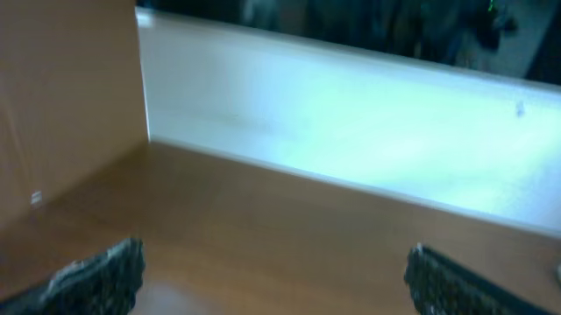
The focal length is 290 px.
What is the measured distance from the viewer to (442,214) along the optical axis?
31.93 inches

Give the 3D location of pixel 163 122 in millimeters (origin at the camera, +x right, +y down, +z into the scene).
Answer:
(-385, -115, 929)

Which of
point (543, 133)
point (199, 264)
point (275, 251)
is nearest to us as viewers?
point (199, 264)

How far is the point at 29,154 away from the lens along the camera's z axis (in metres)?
0.566

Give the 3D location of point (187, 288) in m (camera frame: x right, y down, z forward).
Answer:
(-0.161, 0.223, 0.484)

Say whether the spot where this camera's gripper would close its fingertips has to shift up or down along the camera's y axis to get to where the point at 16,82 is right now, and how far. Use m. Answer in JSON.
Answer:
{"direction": "up", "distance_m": 0.171}

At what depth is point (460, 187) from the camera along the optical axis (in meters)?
0.841

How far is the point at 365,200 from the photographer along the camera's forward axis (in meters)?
0.810

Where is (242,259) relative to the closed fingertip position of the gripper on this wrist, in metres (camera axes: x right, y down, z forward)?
(-0.075, 0.166, 0.462)

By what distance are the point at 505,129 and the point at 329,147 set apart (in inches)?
18.58

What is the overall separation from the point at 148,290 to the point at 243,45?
2.091ft

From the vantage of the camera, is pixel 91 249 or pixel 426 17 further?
pixel 426 17

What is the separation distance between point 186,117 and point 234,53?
26.0 centimetres

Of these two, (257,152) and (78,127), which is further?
(257,152)

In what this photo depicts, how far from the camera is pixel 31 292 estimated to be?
0.061 metres

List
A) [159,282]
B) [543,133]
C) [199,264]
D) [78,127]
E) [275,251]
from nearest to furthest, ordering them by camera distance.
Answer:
[159,282] → [199,264] → [275,251] → [78,127] → [543,133]

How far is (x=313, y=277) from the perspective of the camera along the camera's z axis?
547mm

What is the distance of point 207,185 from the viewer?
0.751 meters

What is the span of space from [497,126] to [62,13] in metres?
1.064

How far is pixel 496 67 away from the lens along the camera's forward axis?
72.0 cm

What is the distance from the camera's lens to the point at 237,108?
34.15 inches

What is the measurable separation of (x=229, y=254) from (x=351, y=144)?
483 mm

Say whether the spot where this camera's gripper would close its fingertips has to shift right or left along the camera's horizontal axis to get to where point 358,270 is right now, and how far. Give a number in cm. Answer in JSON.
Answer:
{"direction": "right", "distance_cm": 15.9}

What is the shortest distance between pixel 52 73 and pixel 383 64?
2.508ft

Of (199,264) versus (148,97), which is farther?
(148,97)

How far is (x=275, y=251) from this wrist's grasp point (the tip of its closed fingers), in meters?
0.520

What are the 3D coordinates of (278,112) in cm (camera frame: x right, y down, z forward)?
(-0.8, -13.6, 85.1)
